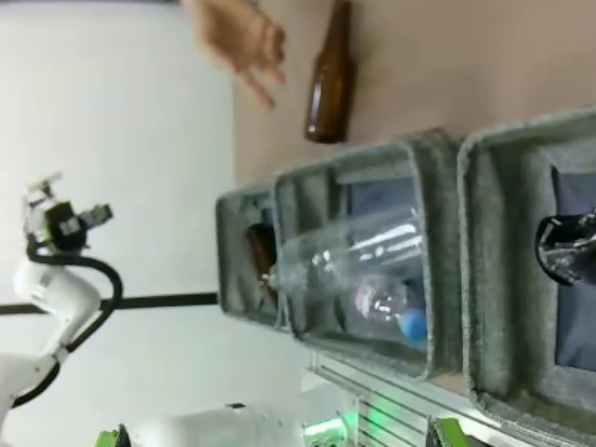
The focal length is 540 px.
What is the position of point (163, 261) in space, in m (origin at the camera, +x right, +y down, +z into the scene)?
(-0.362, 0.098, 1.411)

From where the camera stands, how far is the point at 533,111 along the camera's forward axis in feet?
1.446

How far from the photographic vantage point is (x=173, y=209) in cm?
143.4

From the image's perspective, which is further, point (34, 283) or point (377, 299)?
point (34, 283)

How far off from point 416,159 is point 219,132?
1.125m

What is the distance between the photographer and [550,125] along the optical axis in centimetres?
33.5

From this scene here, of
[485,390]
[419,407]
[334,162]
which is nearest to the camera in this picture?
[485,390]

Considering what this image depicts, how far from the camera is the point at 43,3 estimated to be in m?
1.332

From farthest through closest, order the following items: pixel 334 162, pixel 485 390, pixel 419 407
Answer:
pixel 419 407
pixel 334 162
pixel 485 390

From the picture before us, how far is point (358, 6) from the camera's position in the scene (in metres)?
0.687

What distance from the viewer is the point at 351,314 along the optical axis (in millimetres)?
688

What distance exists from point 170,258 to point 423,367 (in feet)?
3.463

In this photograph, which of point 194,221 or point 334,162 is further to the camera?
point 194,221

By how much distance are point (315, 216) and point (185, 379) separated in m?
0.936

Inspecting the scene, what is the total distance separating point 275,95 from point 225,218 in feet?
0.797

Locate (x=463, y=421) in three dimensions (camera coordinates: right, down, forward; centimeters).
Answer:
(24.0, 27.6, 70.4)

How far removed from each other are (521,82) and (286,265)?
374 millimetres

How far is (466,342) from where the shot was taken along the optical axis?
0.405m

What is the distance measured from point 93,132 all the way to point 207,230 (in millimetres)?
416

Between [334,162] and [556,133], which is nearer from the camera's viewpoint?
[556,133]

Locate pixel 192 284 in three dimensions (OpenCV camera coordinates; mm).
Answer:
(-285, 165, 1431)

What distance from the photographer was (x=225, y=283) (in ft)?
3.245

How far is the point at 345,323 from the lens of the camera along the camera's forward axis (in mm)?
697
